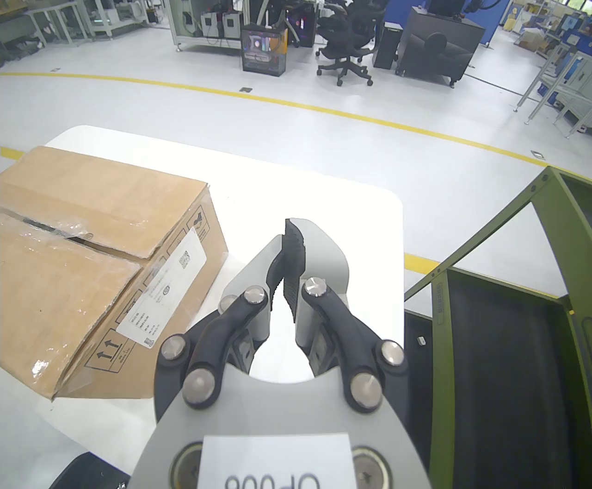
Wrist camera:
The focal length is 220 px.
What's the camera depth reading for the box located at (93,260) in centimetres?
20 centimeters
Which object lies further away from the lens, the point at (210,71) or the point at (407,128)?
The point at (210,71)
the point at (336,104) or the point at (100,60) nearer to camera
The point at (336,104)
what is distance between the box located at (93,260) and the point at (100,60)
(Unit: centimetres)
406 centimeters
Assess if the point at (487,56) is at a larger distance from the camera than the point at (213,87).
Yes
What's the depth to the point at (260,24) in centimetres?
243 centimeters
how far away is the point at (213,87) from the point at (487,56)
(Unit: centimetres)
529 centimeters
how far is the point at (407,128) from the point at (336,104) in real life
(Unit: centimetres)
71 centimeters
